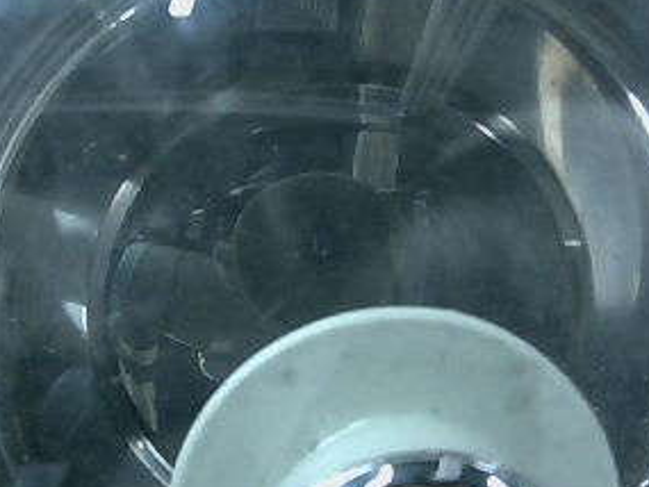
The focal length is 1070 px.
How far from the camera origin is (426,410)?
0.154m

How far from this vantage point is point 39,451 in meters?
0.263

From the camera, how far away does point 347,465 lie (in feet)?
0.469

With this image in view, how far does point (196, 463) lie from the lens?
0.156 metres

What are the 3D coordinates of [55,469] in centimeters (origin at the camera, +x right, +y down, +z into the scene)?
(-3.6, 3.0, 14.1)

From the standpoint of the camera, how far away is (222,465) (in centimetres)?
15.6

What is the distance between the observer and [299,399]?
0.506ft

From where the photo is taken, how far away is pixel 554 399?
0.521ft

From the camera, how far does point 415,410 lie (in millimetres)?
154

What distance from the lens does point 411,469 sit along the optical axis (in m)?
0.138

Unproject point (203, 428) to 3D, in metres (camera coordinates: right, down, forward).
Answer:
(-0.018, 0.027, 0.156)

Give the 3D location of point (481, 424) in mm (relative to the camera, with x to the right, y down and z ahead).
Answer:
(23, 26, 155)
